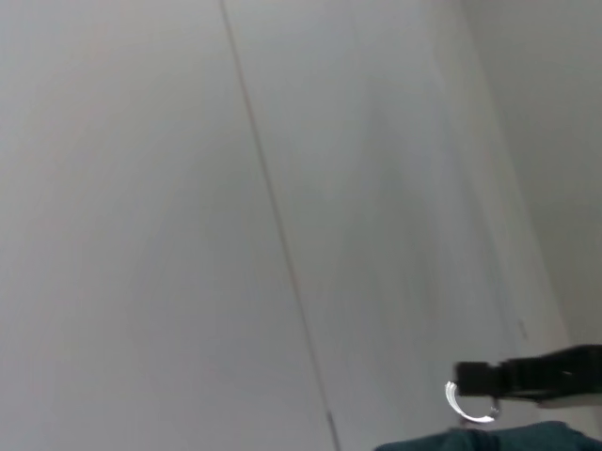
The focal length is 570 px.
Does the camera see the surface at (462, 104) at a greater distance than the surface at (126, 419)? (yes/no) yes
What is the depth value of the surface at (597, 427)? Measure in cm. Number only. 146.8
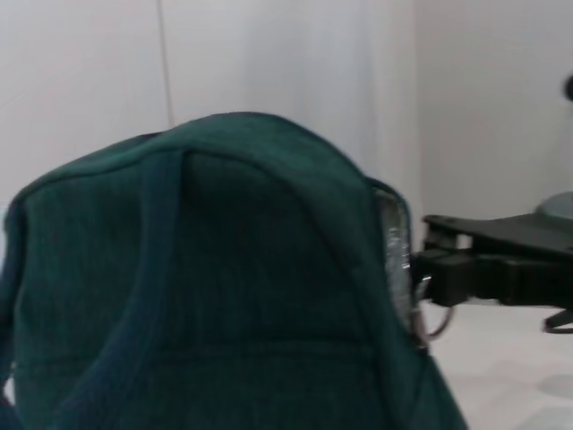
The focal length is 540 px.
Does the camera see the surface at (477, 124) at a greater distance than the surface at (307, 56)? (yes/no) yes
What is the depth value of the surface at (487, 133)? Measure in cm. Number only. 152.3
